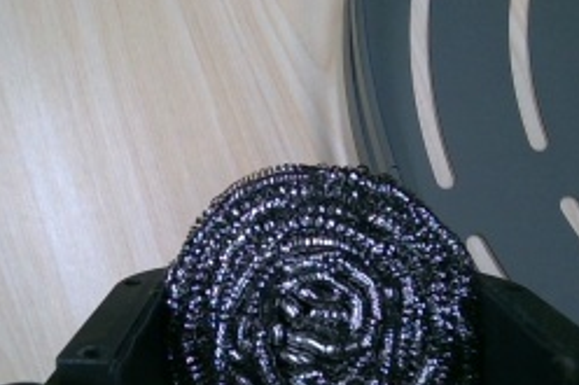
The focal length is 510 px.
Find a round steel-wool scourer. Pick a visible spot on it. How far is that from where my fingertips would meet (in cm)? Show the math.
Where the fingertips would meet: at (305, 295), depth: about 11.2 cm
Round steel-wool scourer: at (323, 292), depth: about 7.1 cm
Forward = object depth - fingertip depth = 7.1 - 11.2 = -4.1 cm
Right of the fingertips: about -0.1 cm
Down from the fingertips: about -0.3 cm
Total distance = sqrt(forward^2 + right^2 + down^2) = sqrt((-4.1)^2 + (-0.1)^2 + (-0.3)^2) = 4.1 cm
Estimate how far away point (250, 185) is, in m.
0.077
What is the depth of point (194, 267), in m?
0.077
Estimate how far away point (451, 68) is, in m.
0.206
